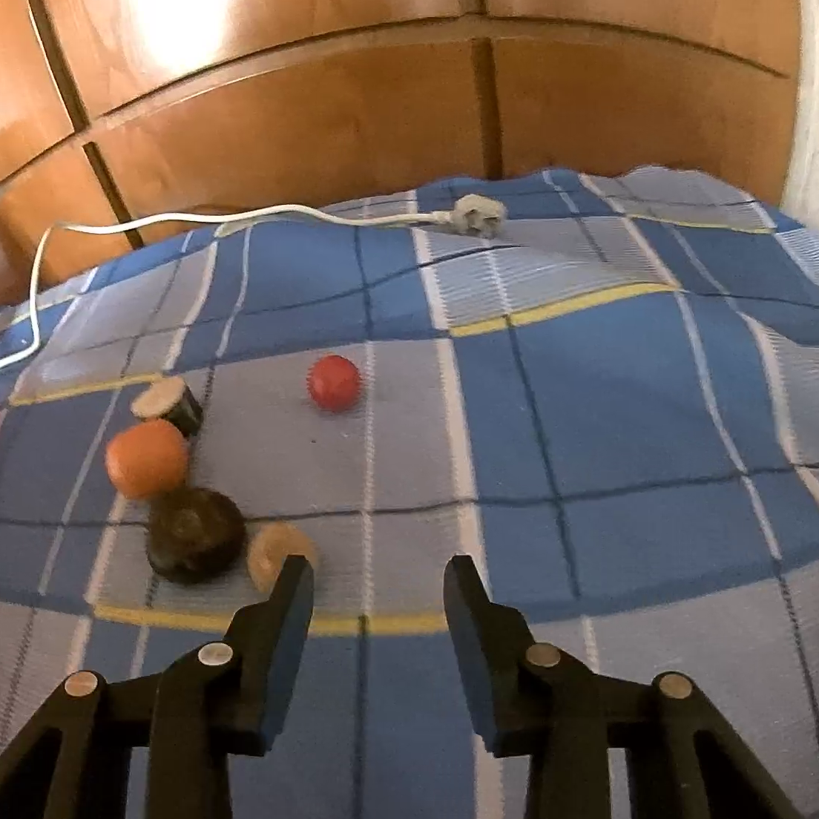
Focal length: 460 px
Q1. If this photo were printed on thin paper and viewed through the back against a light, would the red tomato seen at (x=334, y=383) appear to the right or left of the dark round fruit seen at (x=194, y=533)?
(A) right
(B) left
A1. B

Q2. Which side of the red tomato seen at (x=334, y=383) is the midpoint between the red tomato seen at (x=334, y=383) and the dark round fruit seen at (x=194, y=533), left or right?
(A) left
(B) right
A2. A

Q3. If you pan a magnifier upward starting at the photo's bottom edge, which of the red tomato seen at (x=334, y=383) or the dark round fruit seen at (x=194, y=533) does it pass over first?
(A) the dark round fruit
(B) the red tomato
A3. A

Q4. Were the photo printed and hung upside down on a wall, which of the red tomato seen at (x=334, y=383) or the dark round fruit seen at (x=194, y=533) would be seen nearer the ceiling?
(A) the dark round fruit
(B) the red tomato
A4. A

